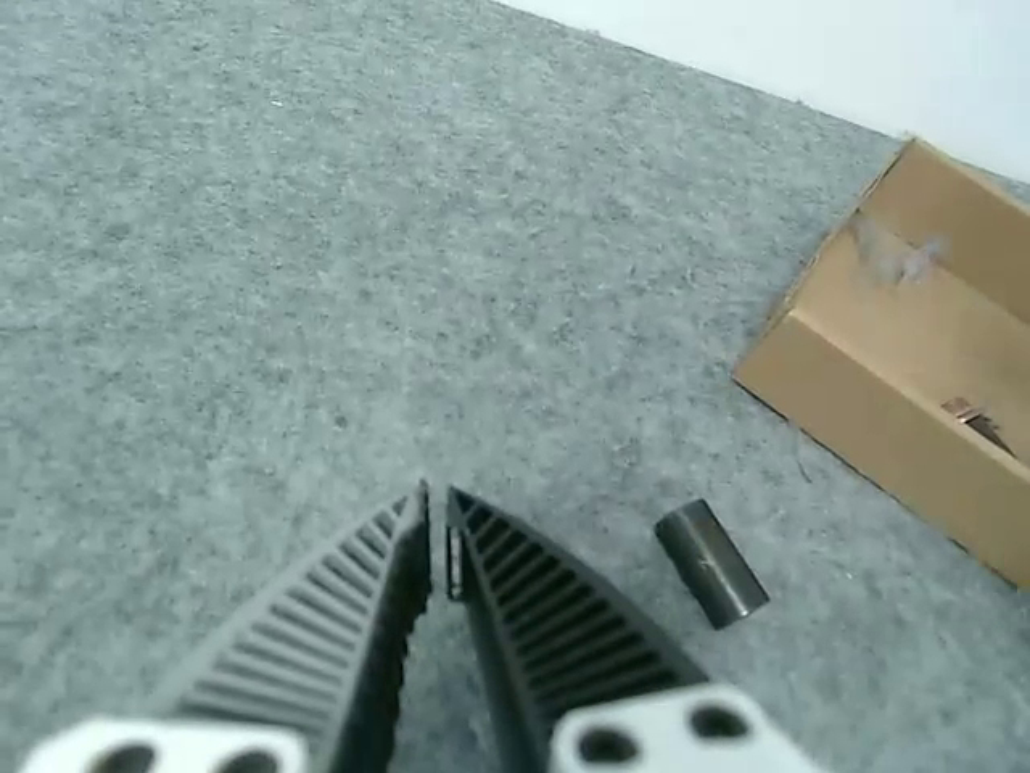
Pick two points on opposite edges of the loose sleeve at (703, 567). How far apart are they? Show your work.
Actual span ≈ 1.6 cm
Edges: (684, 580), (735, 546)
Span in the image = √((735 - 684)² + (580 - 546)²) = 61 px
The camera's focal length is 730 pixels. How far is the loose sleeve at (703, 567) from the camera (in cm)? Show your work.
Distance from the camera = focal length × actual span / span in the image = 730 × 1.6 / 61 = 19.1 cm
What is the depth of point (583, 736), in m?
0.073
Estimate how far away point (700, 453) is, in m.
0.229
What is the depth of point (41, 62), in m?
0.222
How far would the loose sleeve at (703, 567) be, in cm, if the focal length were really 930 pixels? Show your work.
Distance from the camera = focal length × actual span / span in the image = 930 × 1.6 / 61 = 24.4 cm
